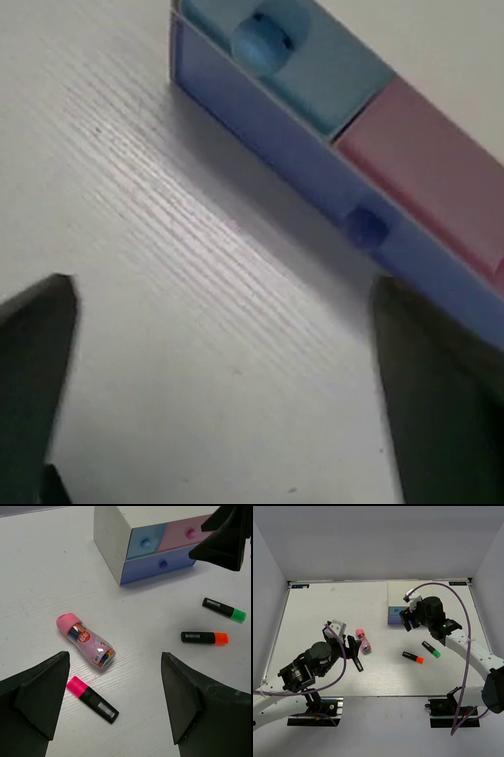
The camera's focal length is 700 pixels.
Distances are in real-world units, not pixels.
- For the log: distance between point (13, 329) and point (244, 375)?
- 21.8 centimeters.
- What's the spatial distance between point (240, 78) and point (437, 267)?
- 11.4 centimeters.
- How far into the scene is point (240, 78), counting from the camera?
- 27.0 centimeters.
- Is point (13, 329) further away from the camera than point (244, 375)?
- No.
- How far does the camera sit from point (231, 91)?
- 29.0 centimeters.
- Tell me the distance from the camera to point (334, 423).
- 32.6 centimeters.
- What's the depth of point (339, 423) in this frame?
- 32.6 centimeters.
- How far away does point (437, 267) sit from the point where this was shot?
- 29.5 centimeters.
